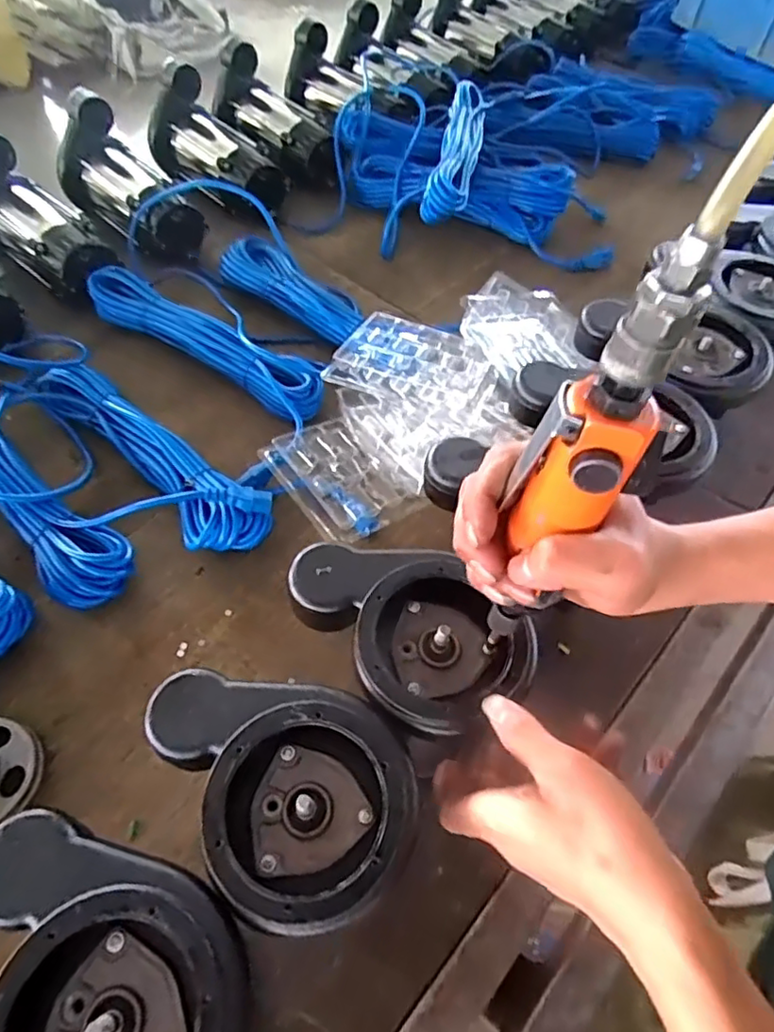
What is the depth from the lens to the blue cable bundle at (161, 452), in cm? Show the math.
Opposite edges: (31, 384), (262, 543)
Physical size parallel to the image plane ≈ 30.6 cm
Apparent size = √((262 − 31)² + (543 − 384)²) = 280 px
Focal length ≈ 610 px
Distance = focal length × physical size ÷ apparent size = 610 × 30.6 ÷ 280 = 66.7 cm
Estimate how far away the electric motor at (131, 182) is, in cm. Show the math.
Opposite edges: (68, 101), (199, 257)
Physical size parallel to the image plane ≈ 29.8 cm
Apparent size = √((199 − 68)² + (257 − 101)²) = 204 px
Distance = focal length × physical size ÷ apparent size = 610 × 29.8 ÷ 204 = 89.1 cm
